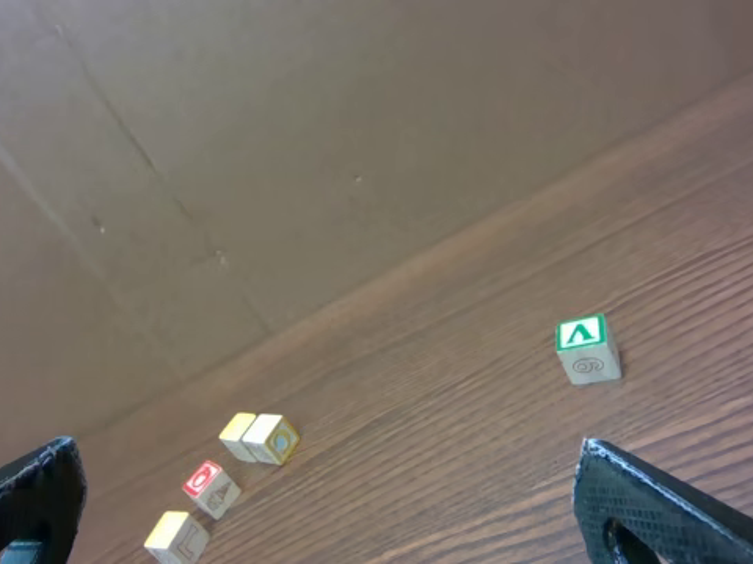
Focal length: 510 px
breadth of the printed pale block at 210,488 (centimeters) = 3.9
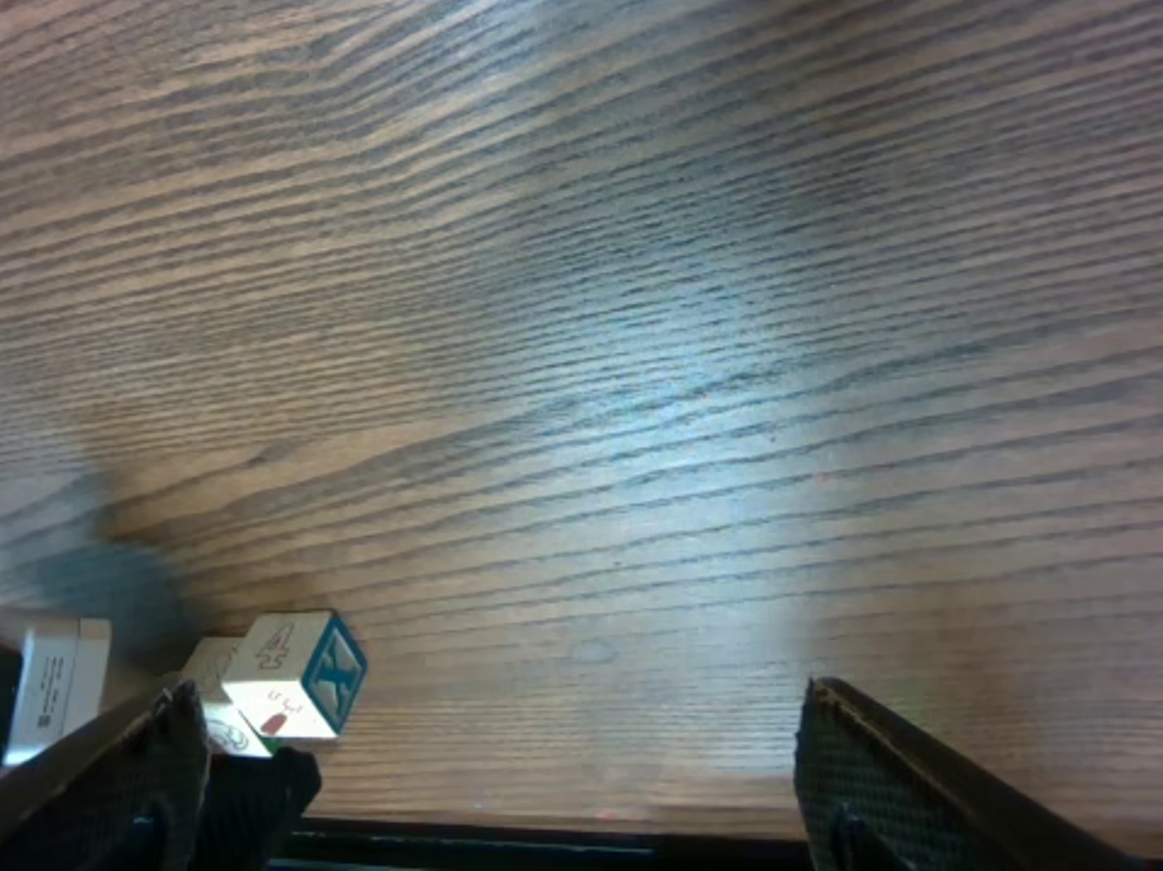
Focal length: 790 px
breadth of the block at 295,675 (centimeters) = 4.6
